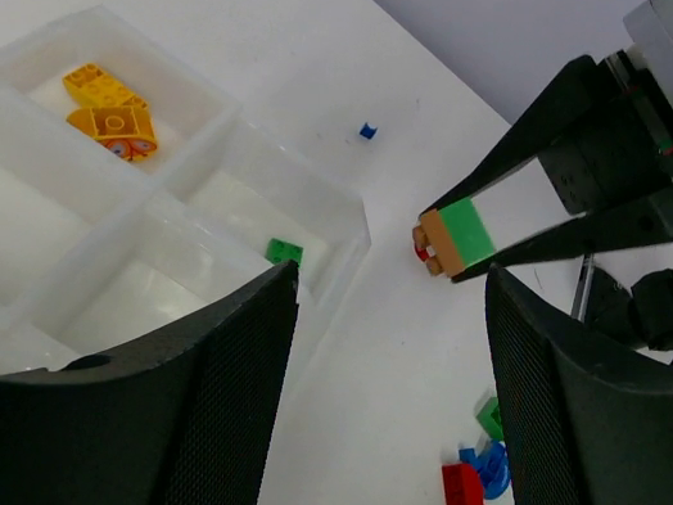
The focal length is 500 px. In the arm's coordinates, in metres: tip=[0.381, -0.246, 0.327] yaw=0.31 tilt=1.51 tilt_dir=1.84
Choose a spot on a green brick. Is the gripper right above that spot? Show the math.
Green brick: pixel (466, 229)
Going straight down, the gripper lands at: (188, 440)
Offset right in the picture ≈ 0.067 m
Offset up in the picture ≈ 0.064 m
Picture right, in the arm's axes = (cos(yaw), sin(yaw)) = (cos(0.31), sin(0.31)) = (0.952, 0.305)
Picture up, in the arm's axes = (-sin(yaw), cos(yaw)) = (-0.305, 0.952)
Move = offset right · picture right + offset up · picture up = 0.067 · (0.952, 0.305) + 0.064 · (-0.305, 0.952) = (0.044, 0.081) m
Target = tip + move = (0.381, -0.246) + (0.044, 0.081) = (0.425, -0.165) m
Distance to move = √(0.044² + 0.081²) = 0.092 m
Lined up (within 0.02 m)? 0.092 ≥ 0.02, so no
